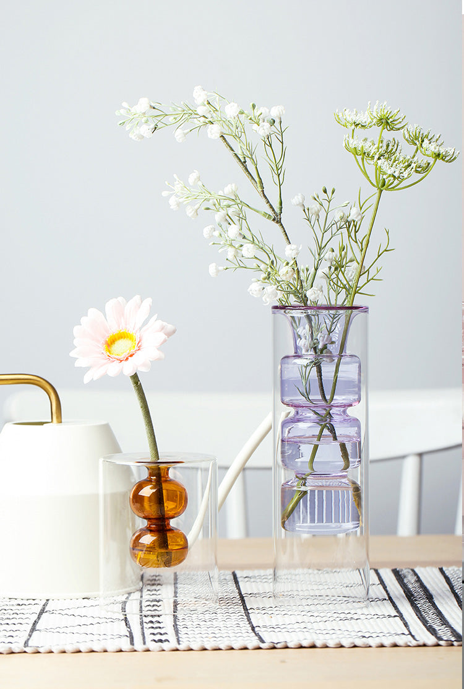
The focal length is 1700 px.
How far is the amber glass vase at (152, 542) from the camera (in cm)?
122.2
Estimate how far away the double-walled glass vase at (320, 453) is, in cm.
121.6
